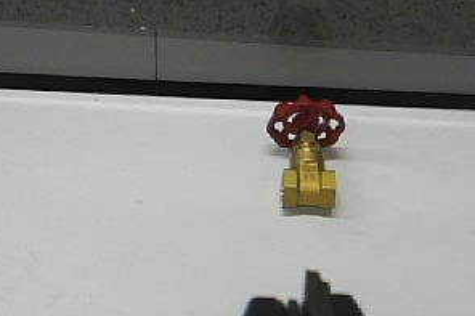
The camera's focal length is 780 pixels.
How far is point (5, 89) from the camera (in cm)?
58.1
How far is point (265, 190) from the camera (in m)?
0.517
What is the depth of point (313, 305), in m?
0.116
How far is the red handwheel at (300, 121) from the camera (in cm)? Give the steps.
Actual size ≈ 5.0 cm
Edges: (270, 121), (344, 121)
Size in the image = 344 − 270 = 74 px
Depth = focal length × actual size / size in the image = 780 × 5.0 / 74 = 52.7 cm
